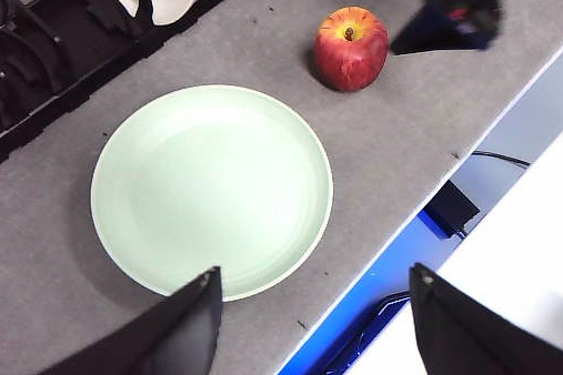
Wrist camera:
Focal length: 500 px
left-right and up-down from the gripper's centerline to the apple: Right by 32 mm; up by 31 mm
offset from gripper axis to the rack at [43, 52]: Left by 250 mm; up by 19 mm
jaw tip to the pale green plate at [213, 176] distance: 334 mm
depth at the apple: 470 mm
